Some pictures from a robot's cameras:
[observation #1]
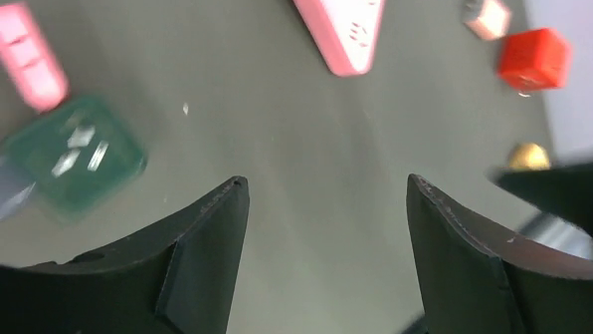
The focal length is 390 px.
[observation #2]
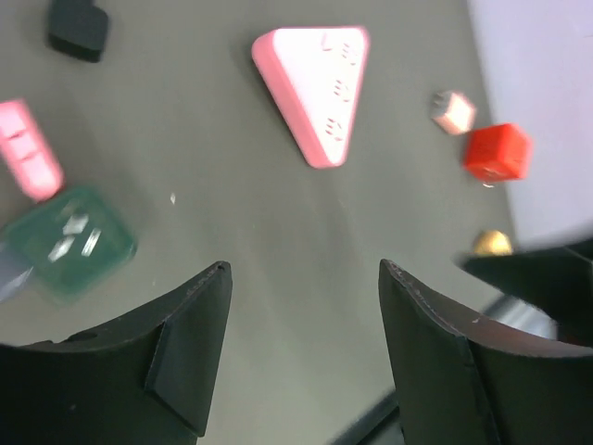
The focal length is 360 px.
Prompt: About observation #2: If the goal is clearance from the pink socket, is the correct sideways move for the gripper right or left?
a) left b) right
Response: b

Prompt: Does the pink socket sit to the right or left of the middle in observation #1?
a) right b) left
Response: b

